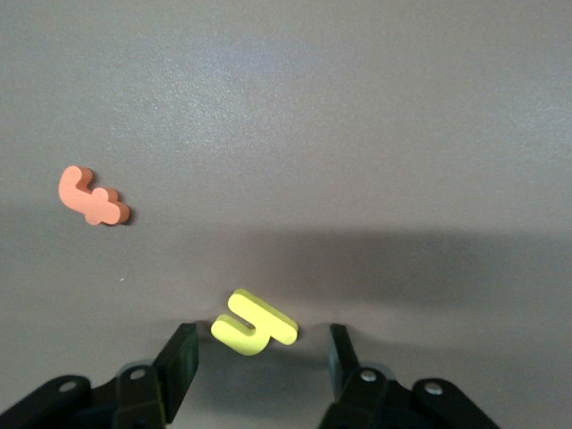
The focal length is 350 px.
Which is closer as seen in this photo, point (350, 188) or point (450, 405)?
point (450, 405)

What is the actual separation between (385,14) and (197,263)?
0.434 ft

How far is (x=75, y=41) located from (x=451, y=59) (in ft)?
0.528

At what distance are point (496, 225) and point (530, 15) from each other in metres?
0.085

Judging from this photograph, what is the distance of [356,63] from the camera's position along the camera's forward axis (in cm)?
14.3

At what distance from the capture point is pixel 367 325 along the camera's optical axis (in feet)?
0.503

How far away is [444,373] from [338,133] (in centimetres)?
11.6

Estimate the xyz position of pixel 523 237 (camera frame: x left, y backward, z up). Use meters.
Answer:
(-0.099, -0.145, -0.009)

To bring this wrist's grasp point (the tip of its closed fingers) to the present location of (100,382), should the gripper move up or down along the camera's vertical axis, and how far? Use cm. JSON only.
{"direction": "down", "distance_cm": 2.1}

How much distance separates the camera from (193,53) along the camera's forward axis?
147 mm

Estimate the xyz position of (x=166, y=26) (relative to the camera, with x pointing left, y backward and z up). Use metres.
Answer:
(0.052, -0.147, 0.081)

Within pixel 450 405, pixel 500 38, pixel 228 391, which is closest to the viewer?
pixel 450 405

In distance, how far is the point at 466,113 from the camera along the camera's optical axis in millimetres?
142

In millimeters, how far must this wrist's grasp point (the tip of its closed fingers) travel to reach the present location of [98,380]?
83

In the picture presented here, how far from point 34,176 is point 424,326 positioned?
0.190 m

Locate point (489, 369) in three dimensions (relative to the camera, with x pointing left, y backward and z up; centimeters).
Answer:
(-8.9, -15.1, -6.8)

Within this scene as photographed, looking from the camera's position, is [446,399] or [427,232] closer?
[446,399]

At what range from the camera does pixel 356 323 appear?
0.154 meters

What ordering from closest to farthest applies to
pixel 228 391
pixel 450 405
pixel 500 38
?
pixel 450 405 < pixel 500 38 < pixel 228 391

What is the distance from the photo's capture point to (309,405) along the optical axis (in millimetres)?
159

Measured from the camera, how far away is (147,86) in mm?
150

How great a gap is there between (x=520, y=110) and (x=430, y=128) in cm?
3.7

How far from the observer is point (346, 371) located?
0.119 m

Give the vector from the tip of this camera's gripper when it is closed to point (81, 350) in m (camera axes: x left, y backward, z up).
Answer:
(0.088, -0.001, -0.005)

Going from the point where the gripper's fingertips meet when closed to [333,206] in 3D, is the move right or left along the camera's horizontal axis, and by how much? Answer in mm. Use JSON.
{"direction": "right", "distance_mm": 30}

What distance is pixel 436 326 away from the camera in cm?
15.1

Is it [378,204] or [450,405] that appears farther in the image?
[378,204]
